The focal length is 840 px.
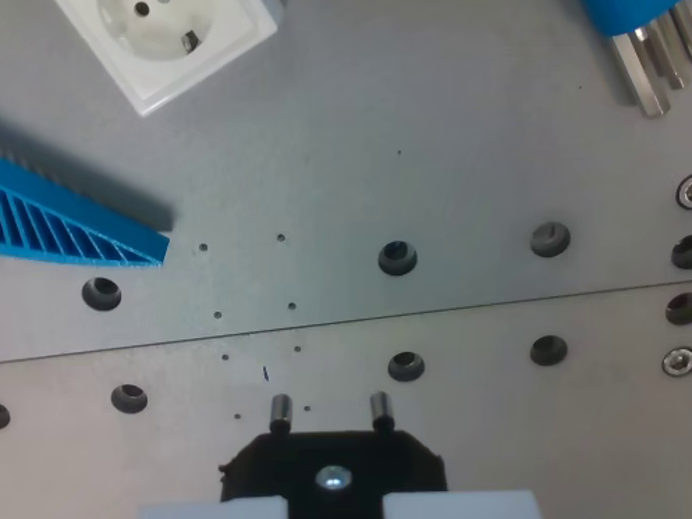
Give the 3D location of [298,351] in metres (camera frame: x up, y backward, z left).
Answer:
(-0.046, -0.417, 0.024)

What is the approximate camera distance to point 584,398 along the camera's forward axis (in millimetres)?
441

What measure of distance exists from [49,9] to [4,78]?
0.036m

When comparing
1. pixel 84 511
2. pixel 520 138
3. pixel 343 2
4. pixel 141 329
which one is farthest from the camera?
pixel 84 511

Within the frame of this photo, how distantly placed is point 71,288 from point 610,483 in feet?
0.997

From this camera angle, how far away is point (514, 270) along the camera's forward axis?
40.5 cm

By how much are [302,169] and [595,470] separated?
235 millimetres

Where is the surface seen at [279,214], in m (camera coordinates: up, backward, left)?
(0.020, -0.385, 0.031)

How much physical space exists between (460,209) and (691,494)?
0.730ft

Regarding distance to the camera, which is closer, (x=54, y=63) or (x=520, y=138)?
(x=54, y=63)

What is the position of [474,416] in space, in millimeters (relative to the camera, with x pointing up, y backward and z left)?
(-82, -441, -67)

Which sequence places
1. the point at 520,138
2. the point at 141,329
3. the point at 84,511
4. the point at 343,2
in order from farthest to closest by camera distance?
the point at 84,511 → the point at 141,329 → the point at 520,138 → the point at 343,2

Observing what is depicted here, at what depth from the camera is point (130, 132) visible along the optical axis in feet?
1.194

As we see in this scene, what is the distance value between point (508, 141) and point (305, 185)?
0.092m

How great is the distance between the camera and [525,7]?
0.353 meters

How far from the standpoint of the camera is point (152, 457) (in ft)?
1.446

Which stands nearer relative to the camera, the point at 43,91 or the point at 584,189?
the point at 43,91

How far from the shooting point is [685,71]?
0.356m

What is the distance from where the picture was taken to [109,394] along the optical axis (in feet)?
1.384

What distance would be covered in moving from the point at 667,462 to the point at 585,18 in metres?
0.246

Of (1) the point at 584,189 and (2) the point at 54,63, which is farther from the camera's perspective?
(1) the point at 584,189

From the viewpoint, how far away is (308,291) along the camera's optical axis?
40.3cm

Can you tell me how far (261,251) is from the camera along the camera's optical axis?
0.392 meters
